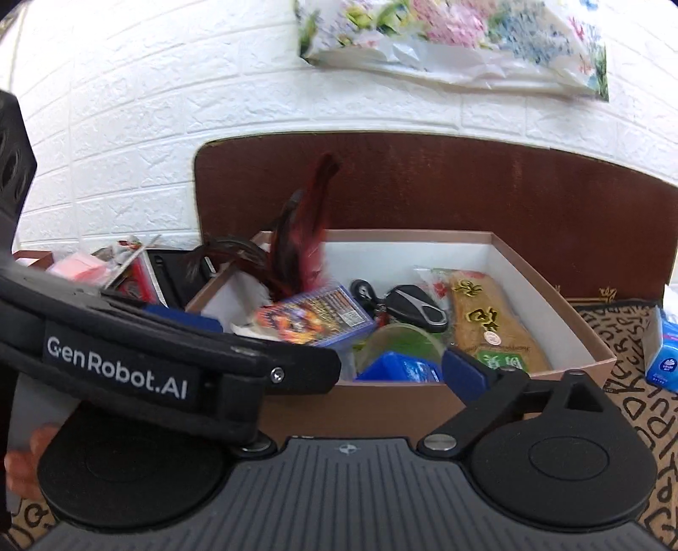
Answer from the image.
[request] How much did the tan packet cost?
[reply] I can't tell what the packet cost from this photo.
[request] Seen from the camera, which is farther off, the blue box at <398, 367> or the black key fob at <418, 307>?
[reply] black key fob
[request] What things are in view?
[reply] In view are a black gripper, an open box holding a tan packet, a colourful pack and other small items, a headboard, a brick-patterned wall and a floral hanging.
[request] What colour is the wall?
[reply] The wall is white.
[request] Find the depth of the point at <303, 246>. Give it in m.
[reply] 0.291
